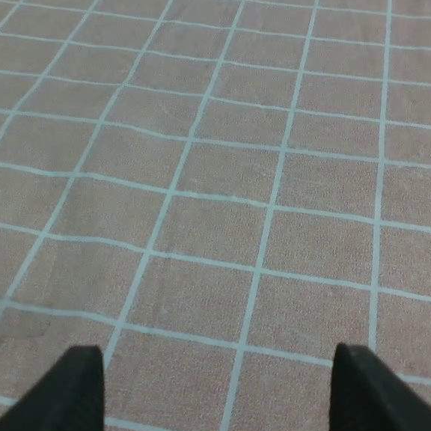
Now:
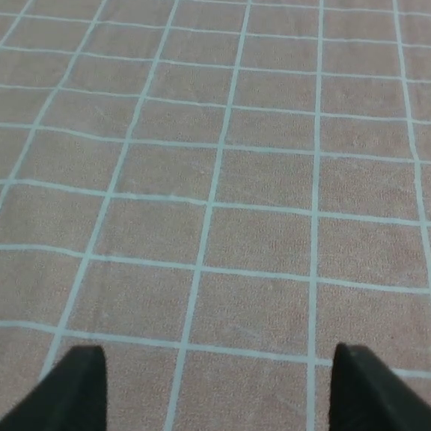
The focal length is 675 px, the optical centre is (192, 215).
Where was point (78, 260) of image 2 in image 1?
[139, 255]
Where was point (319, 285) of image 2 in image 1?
[380, 295]
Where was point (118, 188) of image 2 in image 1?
[180, 186]
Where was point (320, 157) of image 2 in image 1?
[384, 165]
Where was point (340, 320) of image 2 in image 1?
[402, 332]
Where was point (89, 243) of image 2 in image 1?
[150, 239]
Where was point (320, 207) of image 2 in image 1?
[383, 216]
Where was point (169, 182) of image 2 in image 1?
[231, 183]
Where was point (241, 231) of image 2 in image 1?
[302, 236]
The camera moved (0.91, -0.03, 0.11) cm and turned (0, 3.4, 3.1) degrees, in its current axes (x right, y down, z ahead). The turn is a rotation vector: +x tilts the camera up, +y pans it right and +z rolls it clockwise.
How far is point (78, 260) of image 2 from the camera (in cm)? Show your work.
Same point in image 1: (139, 255)
Lens distortion: small
Corrected for the turn = (139, 255) rotated by (0, -3.4, -3.1) degrees = (101, 259)
Parallax in x = 101 - 78 = 23 px
Pixels from centre = 101 - 192 = -91 px
Depth = (focal length * move right - pixels from centre * move ahead) / parallax = (675 * 0.91 - (-91) * 0.11) / 23 = (614.25 - (-10.01)) / 23 = 624.26 / 23 = 27.1 cm
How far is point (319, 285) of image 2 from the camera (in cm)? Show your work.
Same point in image 1: (380, 295)
Lens distortion: small
Corrected for the turn = (380, 295) rotated by (0, -3.4, -3.1) degrees = (341, 285)
Parallax in x = 341 - 319 = 22 px
Pixels from centre = 341 - 192 = 149 px
Depth = (focal length * move right - pixels from centre * move ahead) / parallax = (675 * 0.91 - 149 * 0.11) / 22 = (614.25 - 16.39) / 22 = 597.86 / 22 = 27.2 cm
